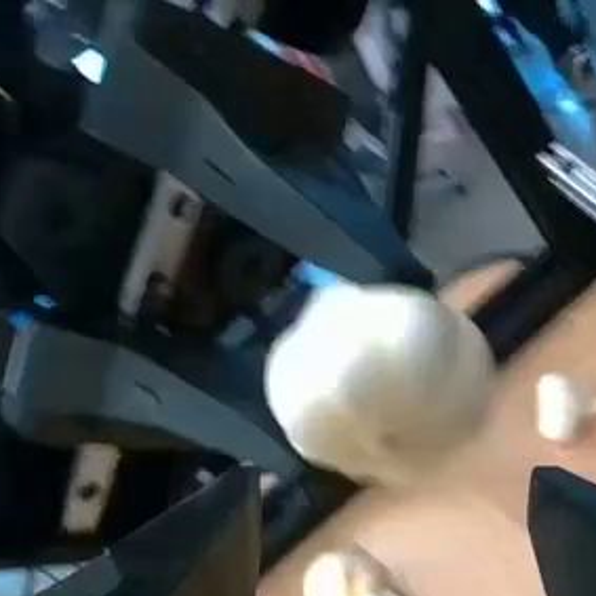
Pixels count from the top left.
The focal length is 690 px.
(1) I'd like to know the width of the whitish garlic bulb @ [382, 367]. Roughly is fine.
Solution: ~3 cm
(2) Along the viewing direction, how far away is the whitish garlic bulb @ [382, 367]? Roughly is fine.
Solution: ~10 cm
